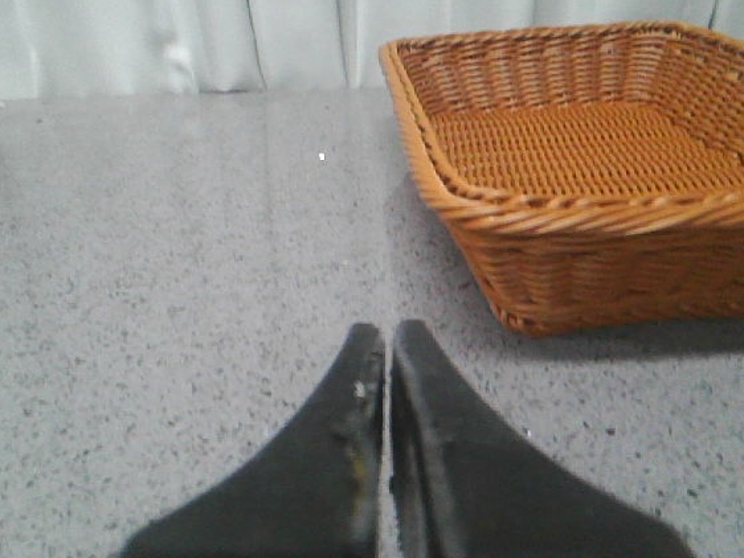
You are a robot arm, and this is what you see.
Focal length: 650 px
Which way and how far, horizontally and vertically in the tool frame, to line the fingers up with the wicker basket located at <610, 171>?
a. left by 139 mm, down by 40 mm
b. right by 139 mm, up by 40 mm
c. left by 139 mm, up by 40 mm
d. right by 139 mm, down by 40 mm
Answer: d
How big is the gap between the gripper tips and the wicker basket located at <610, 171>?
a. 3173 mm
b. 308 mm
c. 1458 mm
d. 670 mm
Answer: b
